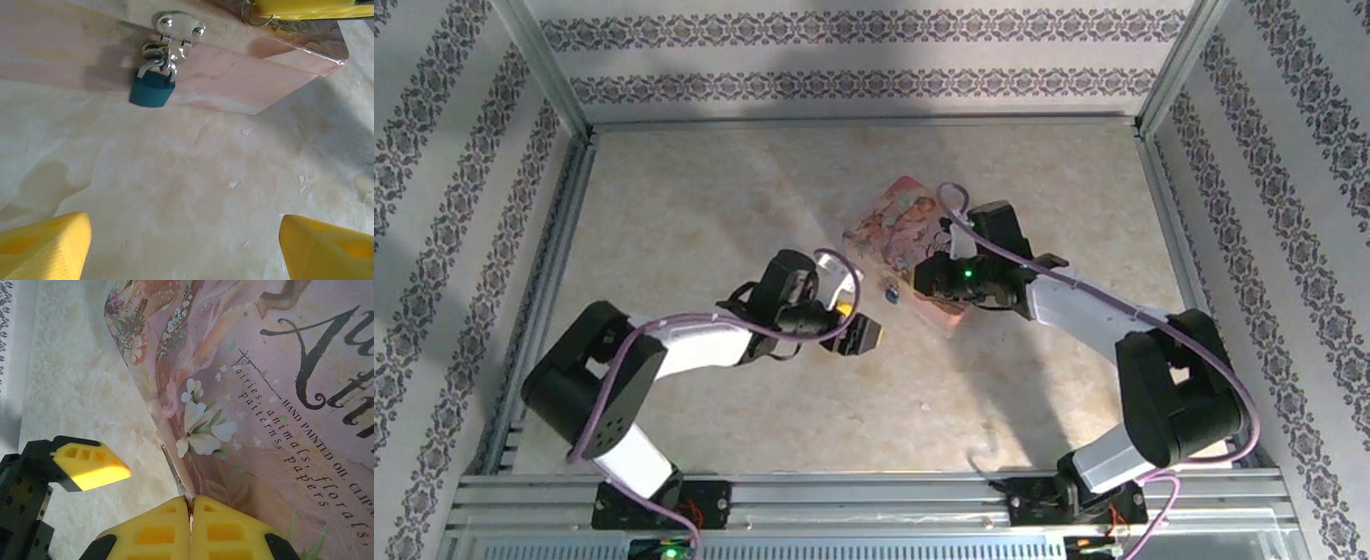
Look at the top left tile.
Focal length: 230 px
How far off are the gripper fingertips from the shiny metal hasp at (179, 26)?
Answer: Estimated at 9 cm.
